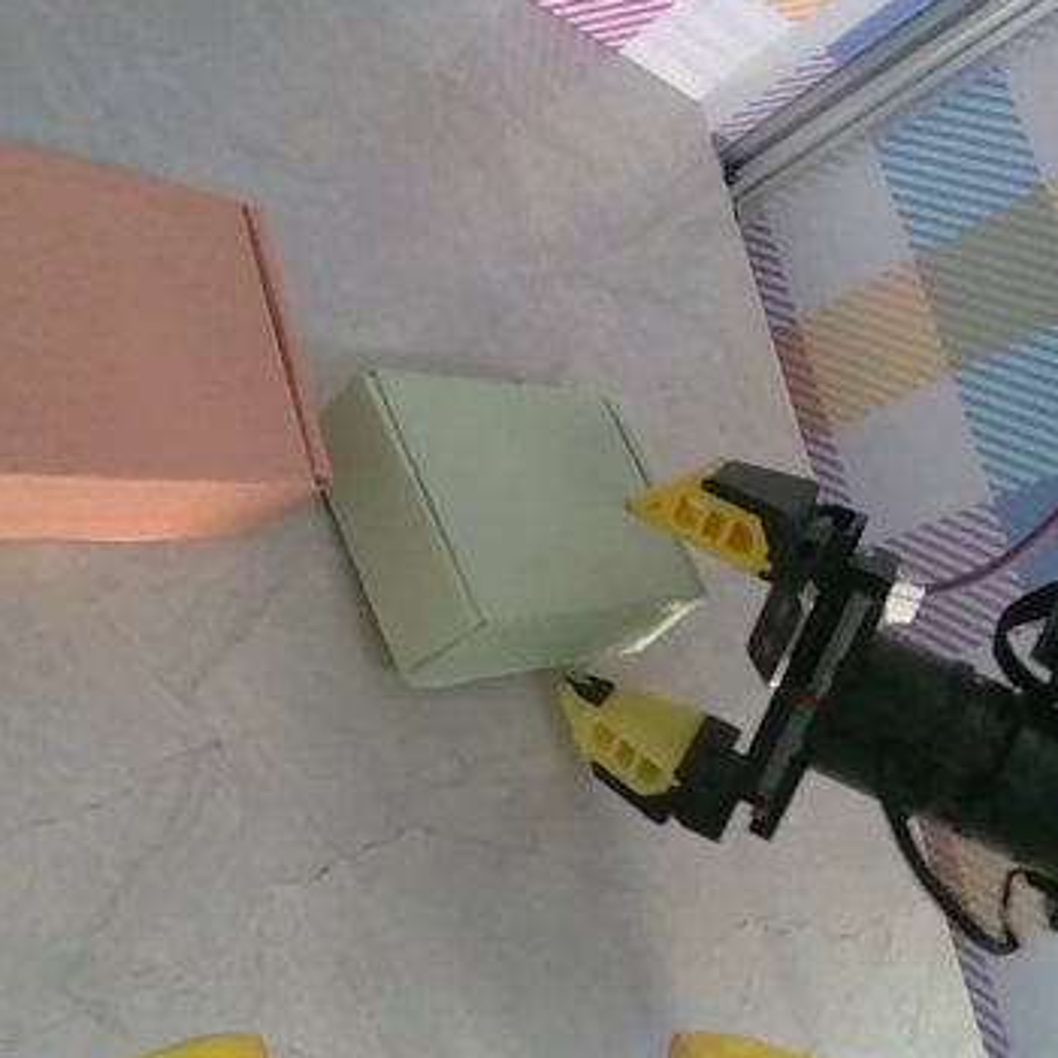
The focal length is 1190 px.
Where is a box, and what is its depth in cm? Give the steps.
Pixel: (16, 343)
Edges: (22, 146), (22, 536)
Apparent size = 536 - 146 = 390 px
Physical size ≈ 11.0 cm
Depth = focal length * physical size / apparent size = 1190 * 11.0 / 390 = 33.6 cm
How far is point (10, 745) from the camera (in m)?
0.32
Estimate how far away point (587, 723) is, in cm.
46.7
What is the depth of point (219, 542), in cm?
39.5
